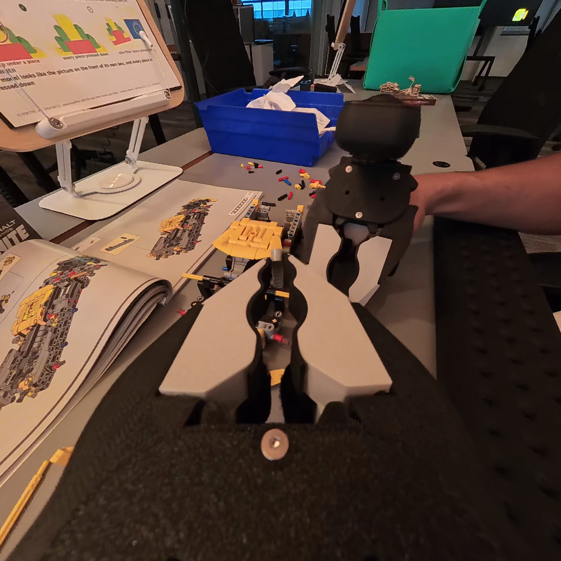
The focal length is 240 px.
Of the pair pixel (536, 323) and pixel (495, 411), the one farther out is pixel (536, 323).
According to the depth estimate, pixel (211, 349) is 76 millimetres from the camera.
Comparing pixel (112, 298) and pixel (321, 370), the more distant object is pixel (112, 298).
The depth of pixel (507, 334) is 208 millimetres.
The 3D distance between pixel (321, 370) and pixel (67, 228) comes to 470 millimetres.
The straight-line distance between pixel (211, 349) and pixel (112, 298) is 201 millimetres.
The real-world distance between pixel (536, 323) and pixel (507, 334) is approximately 35 millimetres.
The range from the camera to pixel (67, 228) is 369 millimetres.
